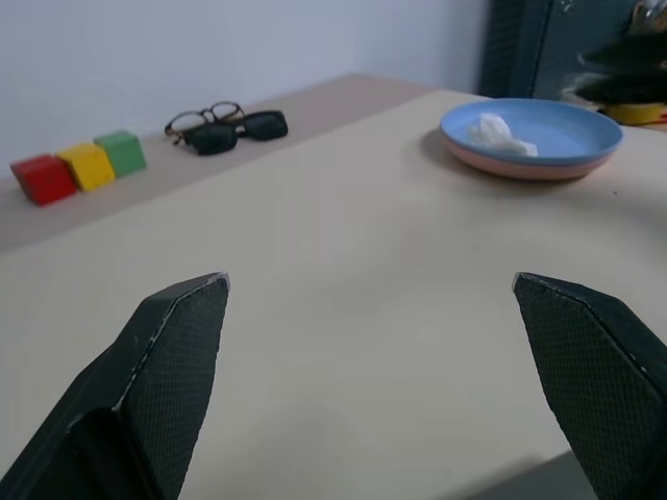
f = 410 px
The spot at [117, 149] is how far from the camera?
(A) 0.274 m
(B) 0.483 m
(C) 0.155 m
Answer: (B)
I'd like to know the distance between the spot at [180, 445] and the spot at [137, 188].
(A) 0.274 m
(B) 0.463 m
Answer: (B)
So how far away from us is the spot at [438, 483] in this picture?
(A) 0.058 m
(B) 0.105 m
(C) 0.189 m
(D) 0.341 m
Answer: (C)
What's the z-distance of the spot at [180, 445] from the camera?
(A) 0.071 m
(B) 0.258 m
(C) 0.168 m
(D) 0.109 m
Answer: (A)
